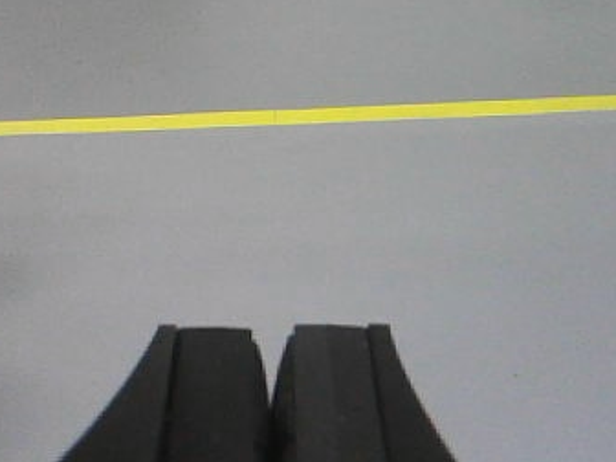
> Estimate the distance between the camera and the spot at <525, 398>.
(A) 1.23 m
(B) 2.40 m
A
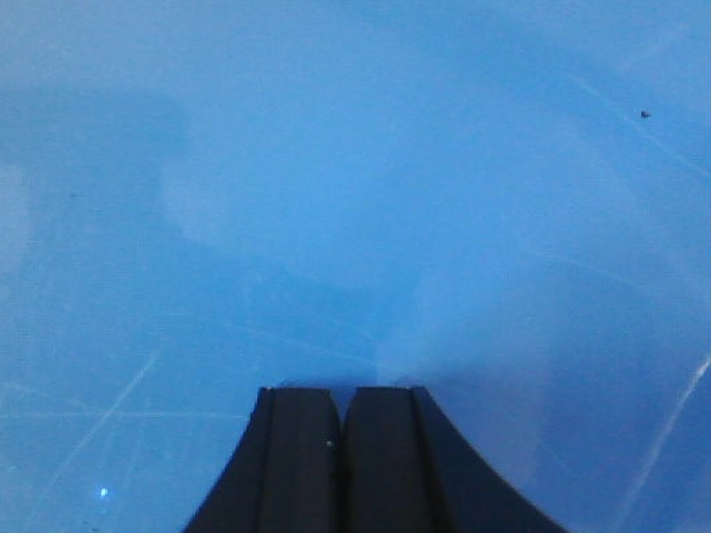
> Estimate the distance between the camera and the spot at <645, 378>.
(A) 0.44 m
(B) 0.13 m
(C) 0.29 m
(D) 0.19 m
B
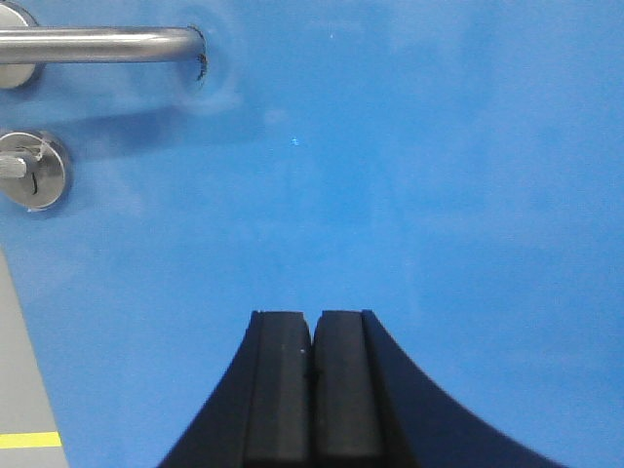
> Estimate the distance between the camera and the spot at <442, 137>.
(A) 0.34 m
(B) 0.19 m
A
